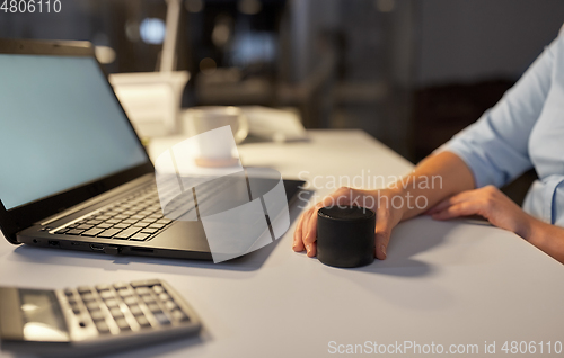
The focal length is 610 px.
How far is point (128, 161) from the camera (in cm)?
88.2
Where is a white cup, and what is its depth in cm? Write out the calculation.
Pixel: (213, 123)
Opposite edges: (213, 106), (220, 166)
Apparent size = sqrt((220 - 213)**2 + (166 - 106)**2) = 60 px
Actual size ~ 10.6 cm
Distance from the camera = focal length * actual size / apparent size = 610 * 10.6 / 60 = 107.8 cm
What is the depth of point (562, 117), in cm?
85.6
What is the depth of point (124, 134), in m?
0.895
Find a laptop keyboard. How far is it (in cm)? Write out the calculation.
Pixel: (123, 218)
Opposite edges: (54, 233), (161, 211)
Apparent size = sqrt((161 - 54)**2 + (233 - 211)**2) = 109 px
Actual size ~ 12.5 cm
Distance from the camera = focal length * actual size / apparent size = 610 * 12.5 / 109 = 70.0 cm
